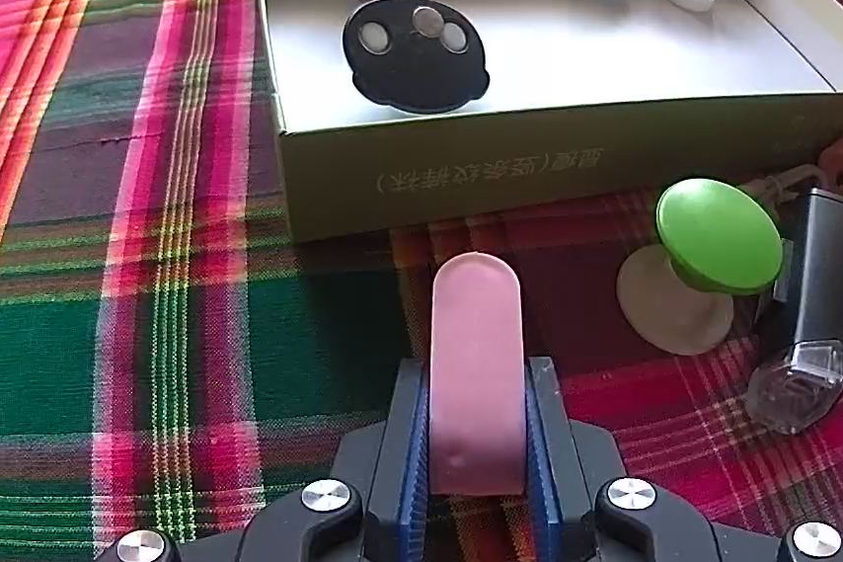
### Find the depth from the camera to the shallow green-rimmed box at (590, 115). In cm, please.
14.2 cm.

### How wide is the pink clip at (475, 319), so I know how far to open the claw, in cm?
1.7 cm.

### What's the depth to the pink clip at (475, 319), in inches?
4.5 in.

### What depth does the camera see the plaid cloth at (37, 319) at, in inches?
4.8 in.

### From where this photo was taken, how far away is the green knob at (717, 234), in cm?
13.1 cm.

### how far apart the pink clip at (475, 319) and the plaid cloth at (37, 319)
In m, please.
0.109 m.

